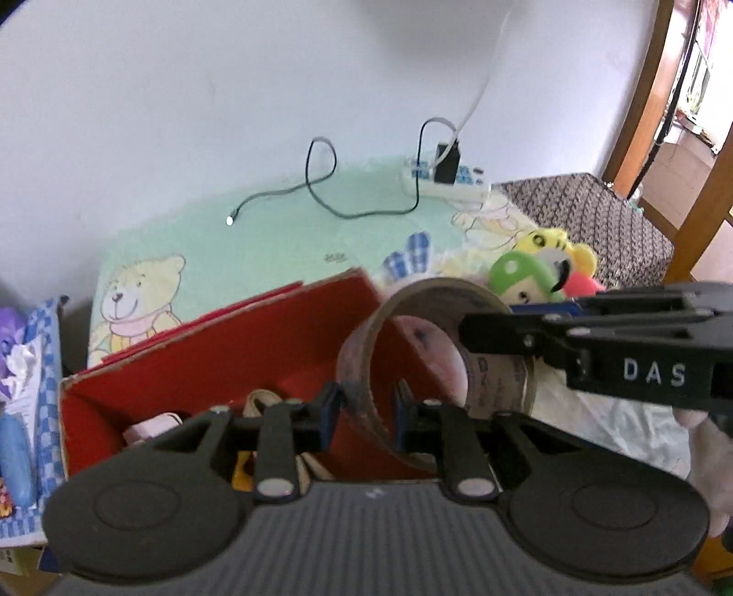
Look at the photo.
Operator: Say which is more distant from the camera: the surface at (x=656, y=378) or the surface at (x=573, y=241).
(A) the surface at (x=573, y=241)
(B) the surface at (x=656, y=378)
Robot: A
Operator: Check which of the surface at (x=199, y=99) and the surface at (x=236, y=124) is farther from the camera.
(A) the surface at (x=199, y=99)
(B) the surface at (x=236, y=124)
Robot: B
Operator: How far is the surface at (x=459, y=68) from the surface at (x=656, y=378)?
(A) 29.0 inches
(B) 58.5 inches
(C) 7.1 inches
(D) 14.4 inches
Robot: A
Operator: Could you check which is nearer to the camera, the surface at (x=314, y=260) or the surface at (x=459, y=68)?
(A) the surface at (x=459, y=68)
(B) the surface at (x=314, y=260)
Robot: B
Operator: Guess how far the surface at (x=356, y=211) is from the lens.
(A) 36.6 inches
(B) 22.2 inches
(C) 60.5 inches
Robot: B
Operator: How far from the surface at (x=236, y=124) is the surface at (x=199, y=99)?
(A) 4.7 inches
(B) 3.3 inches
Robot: B
